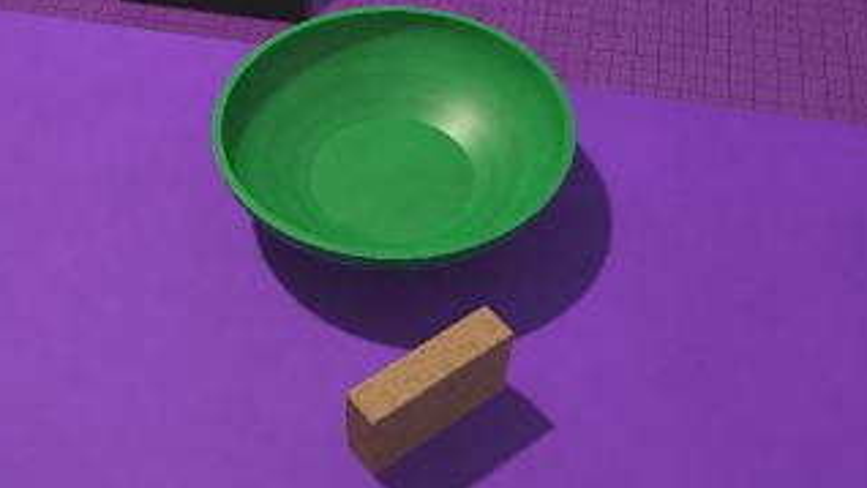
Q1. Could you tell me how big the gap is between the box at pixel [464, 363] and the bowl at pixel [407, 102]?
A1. 0.033 metres

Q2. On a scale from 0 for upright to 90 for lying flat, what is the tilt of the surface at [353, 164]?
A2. 90 degrees

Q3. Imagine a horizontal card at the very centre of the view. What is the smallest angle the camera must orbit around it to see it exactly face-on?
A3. 40 degrees

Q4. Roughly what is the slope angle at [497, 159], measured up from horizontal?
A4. 28 degrees

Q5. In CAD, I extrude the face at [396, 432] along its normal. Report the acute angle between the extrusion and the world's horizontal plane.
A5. 0 degrees

